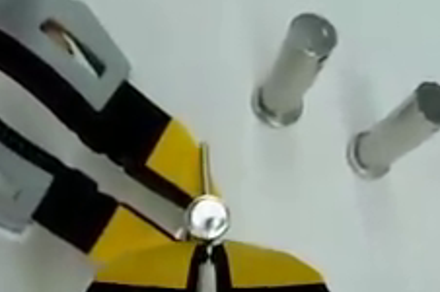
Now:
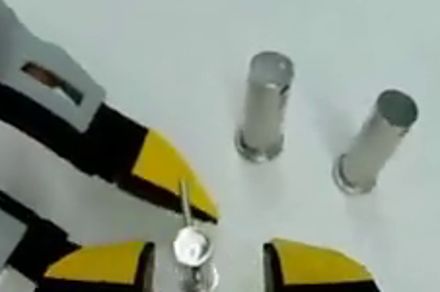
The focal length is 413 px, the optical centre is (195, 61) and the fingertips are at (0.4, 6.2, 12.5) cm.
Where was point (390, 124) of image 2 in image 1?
[424, 117]
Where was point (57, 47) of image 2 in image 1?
[83, 6]
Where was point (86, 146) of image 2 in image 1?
[100, 125]
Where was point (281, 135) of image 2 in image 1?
[301, 102]
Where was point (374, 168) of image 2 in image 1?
[392, 156]
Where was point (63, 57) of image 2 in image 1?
[88, 18]
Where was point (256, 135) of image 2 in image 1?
[276, 98]
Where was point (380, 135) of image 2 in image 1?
[409, 125]
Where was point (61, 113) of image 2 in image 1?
[78, 86]
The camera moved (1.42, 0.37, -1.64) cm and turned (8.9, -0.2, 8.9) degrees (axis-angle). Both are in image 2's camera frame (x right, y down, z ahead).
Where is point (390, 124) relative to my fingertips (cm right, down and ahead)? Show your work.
In image 1: (424, 117)
Lens distortion: too large to triangulate
Depth ~ 15.3 cm
Right of the camera ~ 7.9 cm
Down from the camera ~ 2.6 cm
From the fingertips = (right, down, depth) - fingertips = (7.9, 2.6, 15.3) - (0.4, 6.2, 12.5) = (7.5, -3.6, 2.8) cm
Between the fingers? no
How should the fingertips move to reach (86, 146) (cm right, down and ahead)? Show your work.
In image 1: (100, 125)
Lens distortion: too large to triangulate
Depth ~ 14.8 cm
Right of the camera ~ -4.1 cm
Down from the camera ~ 3.2 cm
From the fingertips = (right, down, depth) - fingertips = (-4.1, 3.2, 14.8) - (0.4, 6.2, 12.5) = (-4.5, -3.0, 2.3) cm
Between the fingers? no
